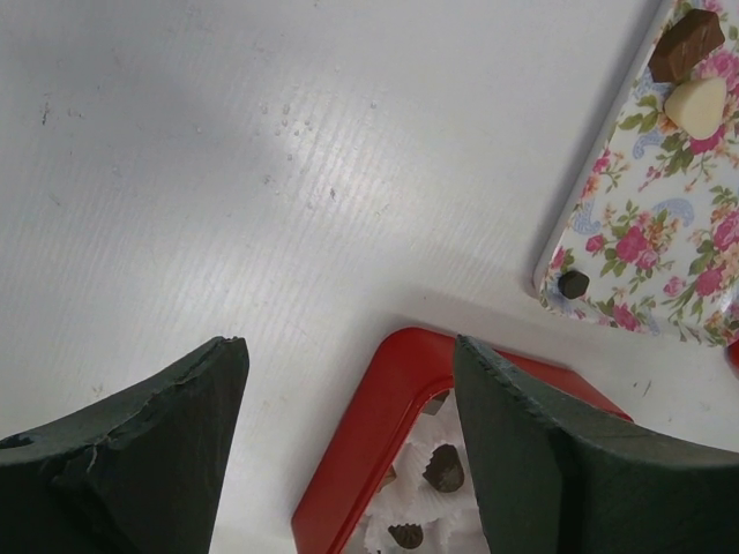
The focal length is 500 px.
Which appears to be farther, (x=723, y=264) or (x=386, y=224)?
(x=723, y=264)

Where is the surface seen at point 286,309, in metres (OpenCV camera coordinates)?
(-0.047, 0.019, 0.283)

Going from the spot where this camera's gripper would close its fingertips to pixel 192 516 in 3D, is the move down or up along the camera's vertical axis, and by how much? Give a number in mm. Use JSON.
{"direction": "down", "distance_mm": 31}

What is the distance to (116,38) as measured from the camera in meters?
0.205

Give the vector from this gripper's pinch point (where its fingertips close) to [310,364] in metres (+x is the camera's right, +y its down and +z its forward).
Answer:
(-0.029, 0.033, 0.154)

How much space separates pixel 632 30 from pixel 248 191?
227mm

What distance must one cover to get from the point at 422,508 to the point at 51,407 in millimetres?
249

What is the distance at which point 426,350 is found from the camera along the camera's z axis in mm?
291

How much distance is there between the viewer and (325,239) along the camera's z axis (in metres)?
0.273

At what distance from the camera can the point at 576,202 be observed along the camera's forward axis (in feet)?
0.998

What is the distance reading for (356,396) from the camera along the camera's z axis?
318mm

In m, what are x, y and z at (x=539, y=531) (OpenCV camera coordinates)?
(0.028, 0.041, 0.081)

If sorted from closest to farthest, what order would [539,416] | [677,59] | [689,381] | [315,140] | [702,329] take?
[539,416]
[315,140]
[677,59]
[702,329]
[689,381]

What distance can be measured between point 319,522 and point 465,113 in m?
0.260

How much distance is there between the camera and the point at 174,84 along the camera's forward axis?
0.720ft

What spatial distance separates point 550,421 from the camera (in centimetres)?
8.3

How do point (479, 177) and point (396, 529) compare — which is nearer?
point (479, 177)

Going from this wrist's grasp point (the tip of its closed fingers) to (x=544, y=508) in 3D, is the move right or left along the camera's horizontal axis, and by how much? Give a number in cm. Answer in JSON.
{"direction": "right", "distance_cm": 3.5}

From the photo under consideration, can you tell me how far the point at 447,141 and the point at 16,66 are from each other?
7.89 inches

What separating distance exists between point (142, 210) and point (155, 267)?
0.030 meters

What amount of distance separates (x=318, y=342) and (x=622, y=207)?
21.0 centimetres

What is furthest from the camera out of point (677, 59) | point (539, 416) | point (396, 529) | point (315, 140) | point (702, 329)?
point (702, 329)

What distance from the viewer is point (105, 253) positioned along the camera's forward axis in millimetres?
239

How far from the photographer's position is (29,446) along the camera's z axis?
0.067 m

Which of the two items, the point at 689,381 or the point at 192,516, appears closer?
the point at 192,516

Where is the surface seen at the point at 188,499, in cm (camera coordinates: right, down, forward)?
(-3.7, 4.6, 10.1)

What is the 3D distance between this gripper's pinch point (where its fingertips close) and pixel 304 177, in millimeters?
130
